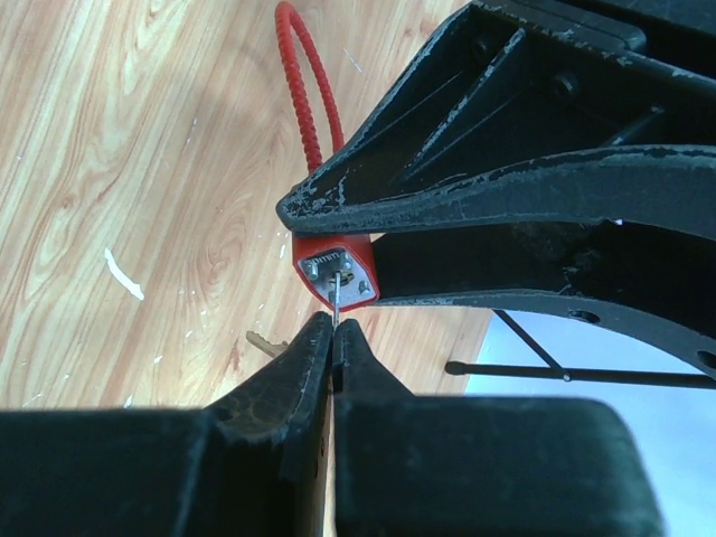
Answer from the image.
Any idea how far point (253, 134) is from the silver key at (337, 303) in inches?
6.0 inches.
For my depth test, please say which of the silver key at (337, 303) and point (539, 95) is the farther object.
The silver key at (337, 303).
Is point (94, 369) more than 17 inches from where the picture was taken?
No.
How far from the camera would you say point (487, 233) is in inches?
6.0 inches.
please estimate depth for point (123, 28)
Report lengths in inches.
7.7 inches.
